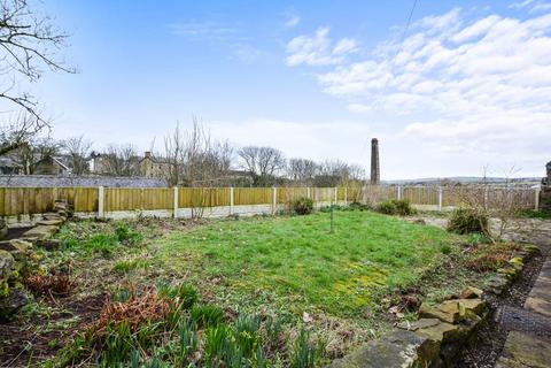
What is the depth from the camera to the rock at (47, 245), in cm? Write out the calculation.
Opposite edges: (35, 243), (61, 243)
Real size across the line of sight ≈ 40.5 cm
Apparent size = 61 - 35 = 26 px
Focal length ≈ 300 px
Depth = focal length × real size / apparent size = 300 × 40.5 / 26 = 467.3 cm
